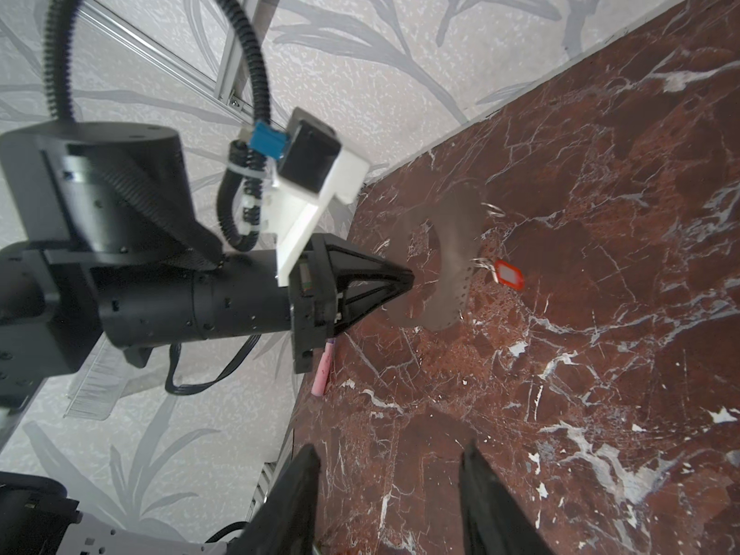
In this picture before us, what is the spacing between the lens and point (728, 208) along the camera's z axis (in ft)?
0.768

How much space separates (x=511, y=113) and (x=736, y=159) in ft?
0.971

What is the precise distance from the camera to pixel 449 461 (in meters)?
0.358

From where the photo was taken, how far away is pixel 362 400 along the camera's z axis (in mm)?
540

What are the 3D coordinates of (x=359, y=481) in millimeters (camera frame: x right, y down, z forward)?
(-15, 289, 473)

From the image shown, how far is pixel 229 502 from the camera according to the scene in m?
0.730

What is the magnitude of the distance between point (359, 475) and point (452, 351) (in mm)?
238

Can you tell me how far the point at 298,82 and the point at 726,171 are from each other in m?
0.677

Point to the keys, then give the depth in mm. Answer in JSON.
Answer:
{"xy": [509, 274], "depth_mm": 380}

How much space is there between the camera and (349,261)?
0.230m

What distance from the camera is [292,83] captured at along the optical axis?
2.203ft

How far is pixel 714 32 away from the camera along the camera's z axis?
0.939 feet

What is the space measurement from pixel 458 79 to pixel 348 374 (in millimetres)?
537

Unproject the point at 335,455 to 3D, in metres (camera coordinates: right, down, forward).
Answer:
(-0.059, 0.291, 0.546)

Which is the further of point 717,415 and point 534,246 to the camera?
point 534,246

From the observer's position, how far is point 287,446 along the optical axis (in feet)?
2.293

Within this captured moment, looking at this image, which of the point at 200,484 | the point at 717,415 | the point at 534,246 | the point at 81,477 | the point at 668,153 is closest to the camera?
the point at 717,415

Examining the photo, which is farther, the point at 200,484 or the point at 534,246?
the point at 200,484
